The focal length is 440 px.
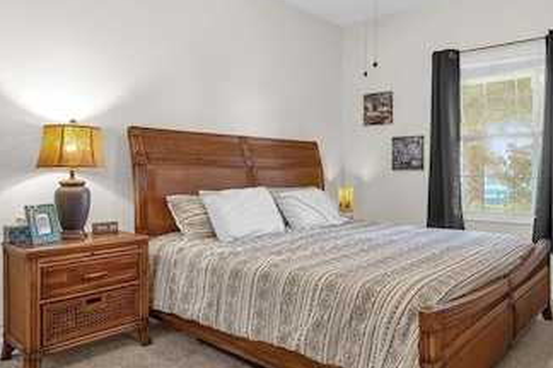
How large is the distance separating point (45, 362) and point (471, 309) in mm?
2484

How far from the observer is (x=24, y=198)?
2952mm

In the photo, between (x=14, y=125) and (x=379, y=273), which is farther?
(x=14, y=125)

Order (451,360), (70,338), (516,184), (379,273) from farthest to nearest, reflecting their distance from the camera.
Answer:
1. (516,184)
2. (70,338)
3. (379,273)
4. (451,360)

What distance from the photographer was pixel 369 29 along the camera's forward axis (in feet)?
16.6

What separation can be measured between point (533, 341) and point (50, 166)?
10.6 feet

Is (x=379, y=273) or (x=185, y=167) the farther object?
(x=185, y=167)

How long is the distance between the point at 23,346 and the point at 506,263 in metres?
2.72

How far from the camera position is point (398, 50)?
476 cm

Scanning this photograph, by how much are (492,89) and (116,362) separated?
3956mm

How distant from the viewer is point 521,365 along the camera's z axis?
2.42 m

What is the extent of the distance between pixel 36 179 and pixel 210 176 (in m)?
1.29

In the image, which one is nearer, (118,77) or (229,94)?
(118,77)

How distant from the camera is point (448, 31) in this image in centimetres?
433

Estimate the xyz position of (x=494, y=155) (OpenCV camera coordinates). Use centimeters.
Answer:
(219, -28, 417)

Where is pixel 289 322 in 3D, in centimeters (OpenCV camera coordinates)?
(7, 68, 213)

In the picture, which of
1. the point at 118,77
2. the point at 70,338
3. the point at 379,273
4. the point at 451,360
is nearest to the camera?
the point at 451,360

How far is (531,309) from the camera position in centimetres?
268

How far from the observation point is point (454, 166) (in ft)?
13.8

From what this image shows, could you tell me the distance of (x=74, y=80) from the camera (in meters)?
3.18

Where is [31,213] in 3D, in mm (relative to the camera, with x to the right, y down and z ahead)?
(-1412, 176, 2684)

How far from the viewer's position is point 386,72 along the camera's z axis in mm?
4887

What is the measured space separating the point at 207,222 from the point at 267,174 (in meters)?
1.16
